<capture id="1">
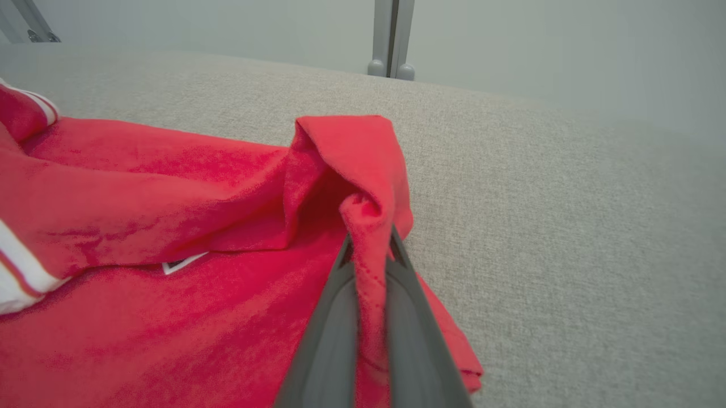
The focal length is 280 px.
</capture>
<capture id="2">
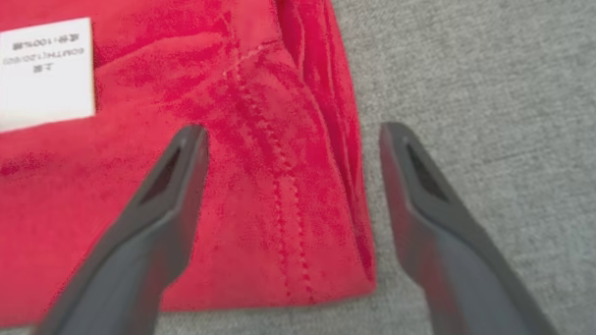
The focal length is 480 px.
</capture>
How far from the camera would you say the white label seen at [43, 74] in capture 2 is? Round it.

0.13 m.

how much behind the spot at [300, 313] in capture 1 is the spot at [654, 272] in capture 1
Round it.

0.03 m.

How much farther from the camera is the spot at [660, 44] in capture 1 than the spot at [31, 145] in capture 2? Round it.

0.35 m.

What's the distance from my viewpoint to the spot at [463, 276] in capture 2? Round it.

0.08 m.

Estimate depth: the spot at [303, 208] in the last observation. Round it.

0.11 m.

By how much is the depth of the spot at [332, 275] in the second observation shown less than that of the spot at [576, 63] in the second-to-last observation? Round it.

0.43 m.

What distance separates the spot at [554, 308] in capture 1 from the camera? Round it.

0.14 m.

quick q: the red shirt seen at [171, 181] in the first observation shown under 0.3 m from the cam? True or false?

True.

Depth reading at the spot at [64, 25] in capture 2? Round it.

0.14 m.

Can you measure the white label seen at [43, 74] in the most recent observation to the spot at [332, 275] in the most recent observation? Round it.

0.10 m.

